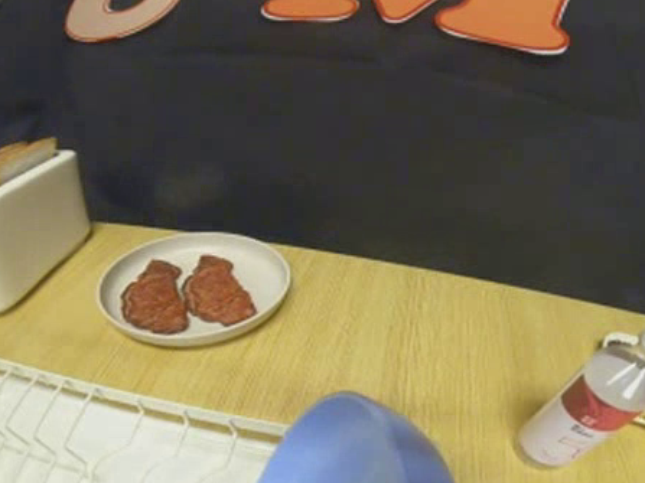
[request] Point 149,379 is how far from the camera in cm? No need to be exact. Leave out the unit.
[reply] 39
[request] Point 321,56 is how far from the camera in cm? No need to be exact. Leave out the unit.
[reply] 51
[request] Point 116,110 is how far from the camera in cm? No need to be exact. Leave out the unit.
[reply] 60
[request] Point 244,387 is how far from the camera in cm? No need to be exact. Leave out the unit.
[reply] 39
[request] Point 52,441 is how far from the camera in cm? No need to be exact. Leave out the unit.
[reply] 31
